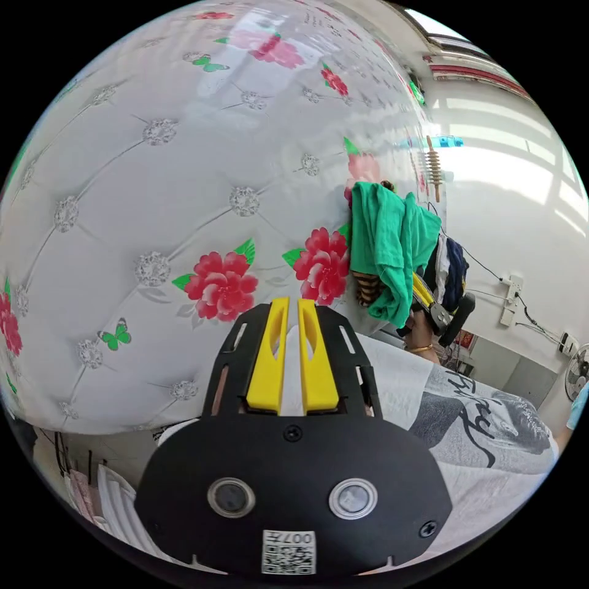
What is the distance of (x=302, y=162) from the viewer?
0.678ft

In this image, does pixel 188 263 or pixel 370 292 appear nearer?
pixel 188 263

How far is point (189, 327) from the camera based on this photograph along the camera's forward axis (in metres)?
0.19

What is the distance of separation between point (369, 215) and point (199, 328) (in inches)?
12.33

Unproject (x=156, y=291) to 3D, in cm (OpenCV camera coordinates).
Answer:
(-15.3, -0.9, 15.1)

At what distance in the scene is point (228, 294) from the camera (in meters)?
0.21

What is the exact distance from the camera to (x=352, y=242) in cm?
30.4

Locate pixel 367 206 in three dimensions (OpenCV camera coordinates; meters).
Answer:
(0.125, -0.163, 0.262)

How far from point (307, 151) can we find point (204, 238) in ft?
0.66

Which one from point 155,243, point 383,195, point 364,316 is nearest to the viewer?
point 155,243

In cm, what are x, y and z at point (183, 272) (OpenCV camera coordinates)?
(-12.5, -3.0, 16.5)

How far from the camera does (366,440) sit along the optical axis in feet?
0.14

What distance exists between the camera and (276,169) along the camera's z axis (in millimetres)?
188

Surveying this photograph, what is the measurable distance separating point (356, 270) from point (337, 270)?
0.125 feet

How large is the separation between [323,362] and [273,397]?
28 mm

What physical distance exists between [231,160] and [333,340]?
0.21 meters

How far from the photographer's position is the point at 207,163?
5.45 inches

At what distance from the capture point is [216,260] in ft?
0.61

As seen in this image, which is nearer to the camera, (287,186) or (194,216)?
(194,216)

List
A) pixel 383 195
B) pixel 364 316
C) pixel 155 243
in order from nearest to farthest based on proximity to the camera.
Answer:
pixel 155 243 < pixel 383 195 < pixel 364 316

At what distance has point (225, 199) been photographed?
0.546 ft

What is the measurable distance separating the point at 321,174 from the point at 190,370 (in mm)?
351

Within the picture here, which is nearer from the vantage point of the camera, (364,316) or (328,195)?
(328,195)
